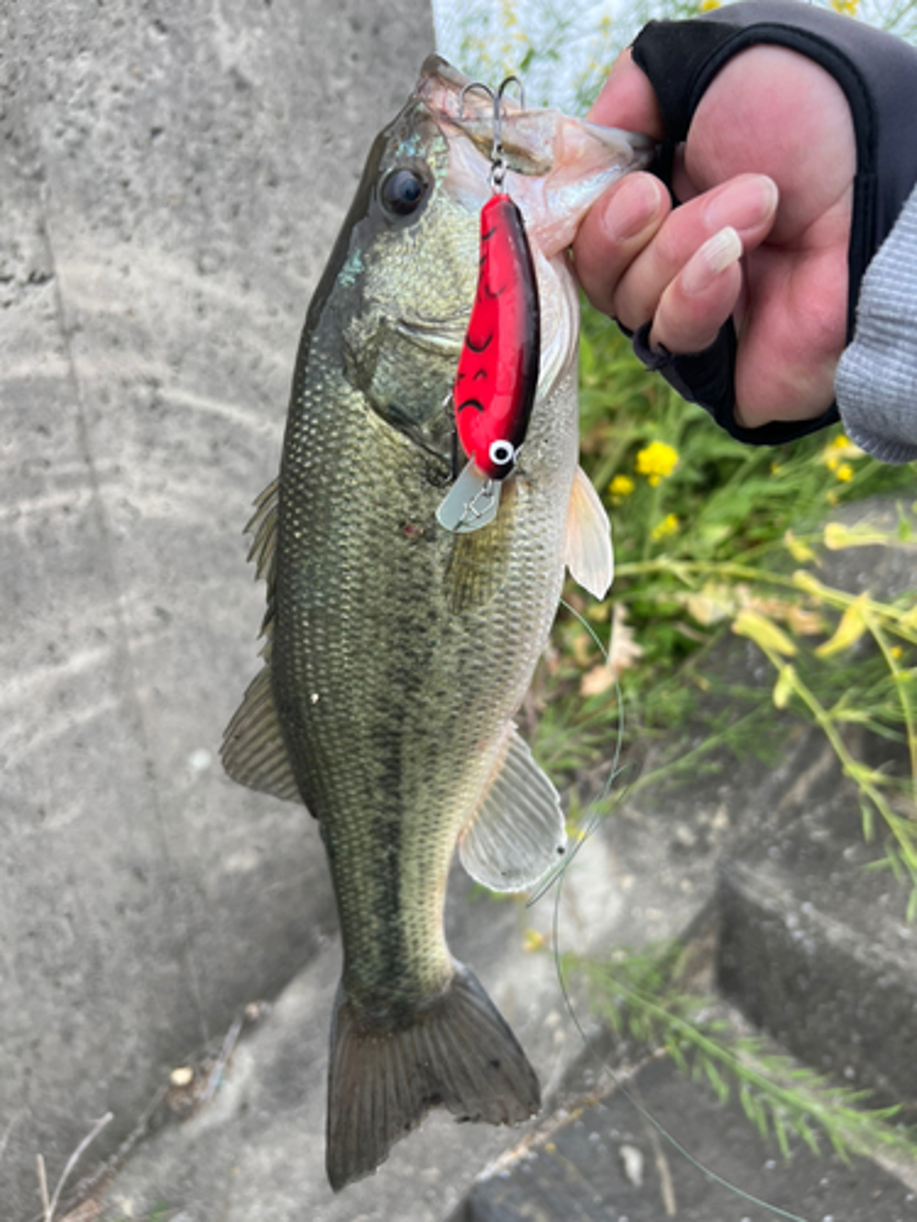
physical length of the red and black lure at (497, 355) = 9.8 centimeters
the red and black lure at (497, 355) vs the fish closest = the red and black lure
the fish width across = 9.0 centimeters
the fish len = 30.1 centimeters
